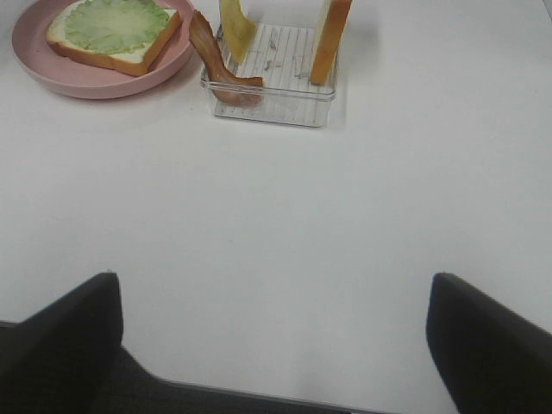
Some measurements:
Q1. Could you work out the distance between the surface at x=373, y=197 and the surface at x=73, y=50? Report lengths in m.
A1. 0.355 meters

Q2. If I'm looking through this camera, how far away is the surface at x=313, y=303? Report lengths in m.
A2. 0.333 meters

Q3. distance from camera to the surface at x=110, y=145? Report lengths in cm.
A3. 42.1 centimeters

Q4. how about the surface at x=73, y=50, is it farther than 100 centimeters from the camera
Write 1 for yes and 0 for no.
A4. 0

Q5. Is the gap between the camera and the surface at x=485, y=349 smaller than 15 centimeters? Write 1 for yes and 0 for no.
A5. 1

